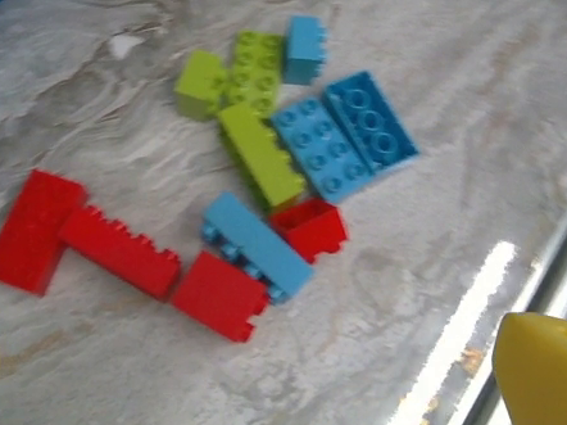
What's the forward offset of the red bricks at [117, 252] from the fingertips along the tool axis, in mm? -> 140 millimeters.
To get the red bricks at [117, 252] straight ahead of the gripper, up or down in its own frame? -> It's down in the gripper's frame.
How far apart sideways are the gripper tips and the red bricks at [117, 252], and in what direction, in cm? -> Something like 6.3 centimeters to the left.
